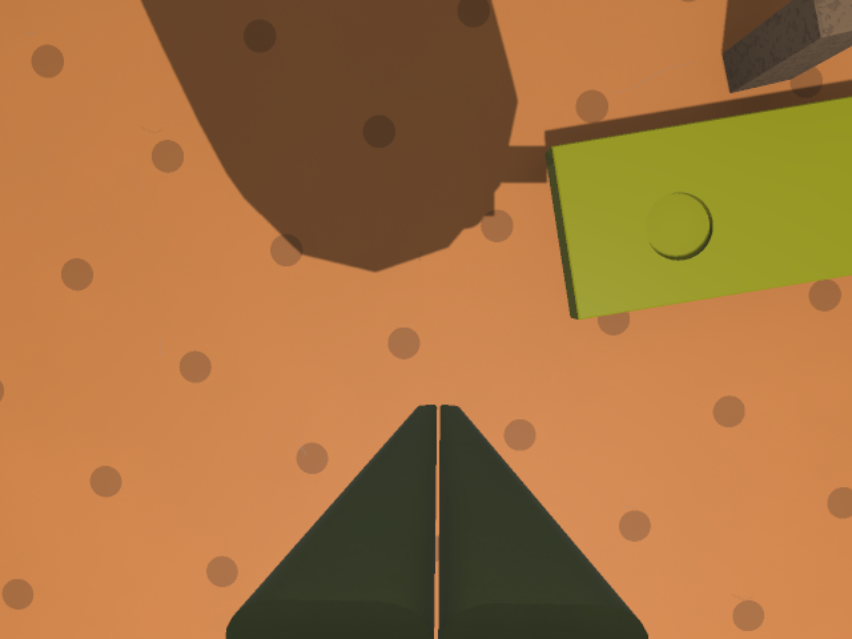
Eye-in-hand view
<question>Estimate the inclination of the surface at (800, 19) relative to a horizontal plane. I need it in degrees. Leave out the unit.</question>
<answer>90</answer>
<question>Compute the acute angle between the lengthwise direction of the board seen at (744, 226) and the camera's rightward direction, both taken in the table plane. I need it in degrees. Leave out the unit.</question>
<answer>9</answer>
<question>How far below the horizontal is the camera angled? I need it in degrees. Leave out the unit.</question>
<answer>87</answer>
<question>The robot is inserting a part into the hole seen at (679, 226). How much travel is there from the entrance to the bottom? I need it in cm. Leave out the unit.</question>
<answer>0.4</answer>
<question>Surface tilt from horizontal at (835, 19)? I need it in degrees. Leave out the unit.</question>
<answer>0</answer>
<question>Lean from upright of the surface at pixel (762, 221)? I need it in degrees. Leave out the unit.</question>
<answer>90</answer>
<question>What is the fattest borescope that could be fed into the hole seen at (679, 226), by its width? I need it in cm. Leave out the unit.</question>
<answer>2.4</answer>
